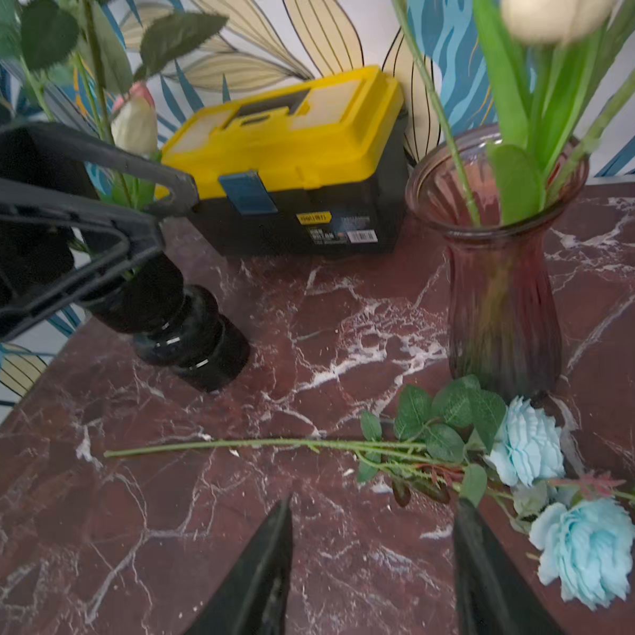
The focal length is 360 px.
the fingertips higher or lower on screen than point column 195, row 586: higher
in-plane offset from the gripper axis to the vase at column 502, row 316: 0.093 m right, then 0.028 m down
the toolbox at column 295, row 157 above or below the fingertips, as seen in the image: above
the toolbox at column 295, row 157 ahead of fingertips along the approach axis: 0.385 m
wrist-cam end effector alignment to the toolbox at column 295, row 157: 0.091 m left, then 0.053 m up
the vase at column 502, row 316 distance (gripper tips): 0.191 m
